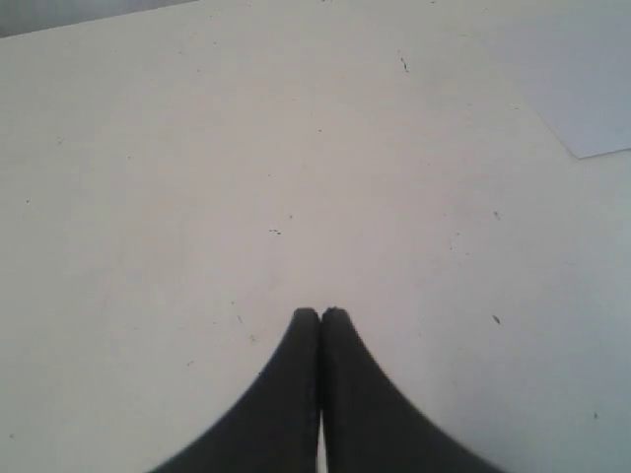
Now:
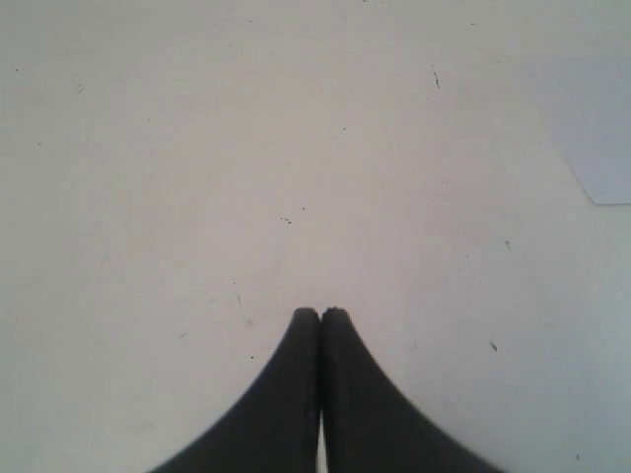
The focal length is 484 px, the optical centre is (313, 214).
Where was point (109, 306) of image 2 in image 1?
[114, 347]
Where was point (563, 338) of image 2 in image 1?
[564, 299]
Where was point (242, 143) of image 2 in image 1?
[222, 163]
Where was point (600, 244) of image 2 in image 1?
[590, 198]
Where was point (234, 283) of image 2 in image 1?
[231, 302]
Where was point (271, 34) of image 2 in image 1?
[237, 51]
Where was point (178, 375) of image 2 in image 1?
[188, 403]
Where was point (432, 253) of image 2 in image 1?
[422, 238]
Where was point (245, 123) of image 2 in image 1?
[223, 143]
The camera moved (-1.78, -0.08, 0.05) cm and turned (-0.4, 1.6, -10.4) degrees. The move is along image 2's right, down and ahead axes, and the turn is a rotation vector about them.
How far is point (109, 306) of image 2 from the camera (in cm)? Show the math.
Same point in image 1: (114, 347)
Lens distortion: small
Corrected for the turn = (114, 347) rotated by (0.4, -1.6, 10.4) degrees = (78, 305)
Shift in x = 78 − 109 = -31 px
Pixels from centre = 78 − 313 = -235 px
Depth = (focal length × move right − pixels from centre × move ahead) / shift = (484 × (-1.78) − (-235) × 0.05) / (-31) = (-861.52 − (-11.75)) / (-31) = -849.77 / (-31) = 27.4 cm
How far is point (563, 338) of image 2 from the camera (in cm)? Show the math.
Same point in image 1: (564, 299)
Lens distortion: small
Corrected for the turn = (564, 299) rotated by (0.4, -1.6, 10.4) degrees = (528, 336)
Shift in x = 528 − 563 = -35 px
Pixels from centre = 528 − 313 = 215 px
Depth = (focal length × move right − pixels from centre × move ahead) / shift = (484 × (-1.78) − 215 × 0.05) / (-35) = (-861.52 − 10.75) / (-35) = -872.27 / (-35) = 24.9 cm
